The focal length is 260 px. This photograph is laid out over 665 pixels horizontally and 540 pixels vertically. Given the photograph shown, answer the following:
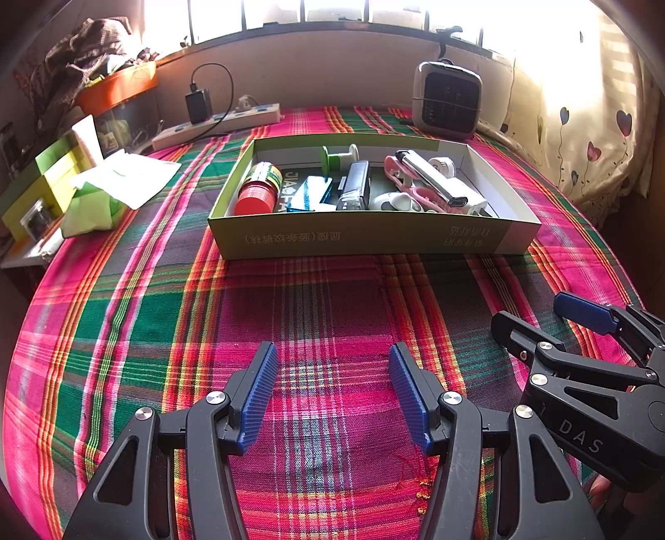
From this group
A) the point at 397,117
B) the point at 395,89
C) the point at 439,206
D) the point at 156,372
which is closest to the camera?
the point at 156,372

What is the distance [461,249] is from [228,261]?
0.540 feet

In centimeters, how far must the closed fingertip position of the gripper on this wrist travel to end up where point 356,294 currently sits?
3.7

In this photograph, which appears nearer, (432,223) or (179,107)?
(432,223)

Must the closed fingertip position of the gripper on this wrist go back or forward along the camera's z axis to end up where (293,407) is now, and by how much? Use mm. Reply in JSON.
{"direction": "back", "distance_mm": 22}

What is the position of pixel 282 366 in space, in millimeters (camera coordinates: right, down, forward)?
(-25, 42, 122)

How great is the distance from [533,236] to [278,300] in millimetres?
200

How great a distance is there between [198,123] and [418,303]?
0.484m

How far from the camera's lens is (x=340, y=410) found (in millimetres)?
108

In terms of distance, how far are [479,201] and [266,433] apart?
22.2 centimetres

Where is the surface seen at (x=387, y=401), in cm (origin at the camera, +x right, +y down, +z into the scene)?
(2.7, 5.6, 11.0)

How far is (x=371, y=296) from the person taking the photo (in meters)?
0.148

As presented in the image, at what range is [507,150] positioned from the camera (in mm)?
365

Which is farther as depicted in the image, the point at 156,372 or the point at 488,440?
the point at 156,372

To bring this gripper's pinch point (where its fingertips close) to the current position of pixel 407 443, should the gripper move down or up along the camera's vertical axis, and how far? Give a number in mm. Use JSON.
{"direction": "down", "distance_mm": 38}

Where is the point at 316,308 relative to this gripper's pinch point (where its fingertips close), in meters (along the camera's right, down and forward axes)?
(-0.008, -0.020, 0.013)

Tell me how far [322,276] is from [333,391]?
0.071 meters

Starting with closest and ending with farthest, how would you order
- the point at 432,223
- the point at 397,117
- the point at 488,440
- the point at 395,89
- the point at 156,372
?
1. the point at 488,440
2. the point at 156,372
3. the point at 432,223
4. the point at 397,117
5. the point at 395,89

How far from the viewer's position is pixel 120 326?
131 mm

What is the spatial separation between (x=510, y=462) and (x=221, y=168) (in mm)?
339

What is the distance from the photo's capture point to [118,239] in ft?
0.631

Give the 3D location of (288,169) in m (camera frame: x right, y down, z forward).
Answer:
(-0.045, -0.118, 0.247)

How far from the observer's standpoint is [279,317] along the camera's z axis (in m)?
0.140

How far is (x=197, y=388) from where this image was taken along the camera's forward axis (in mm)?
111

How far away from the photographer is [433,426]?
66 millimetres

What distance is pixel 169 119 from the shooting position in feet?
1.559

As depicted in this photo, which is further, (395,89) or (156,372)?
(395,89)
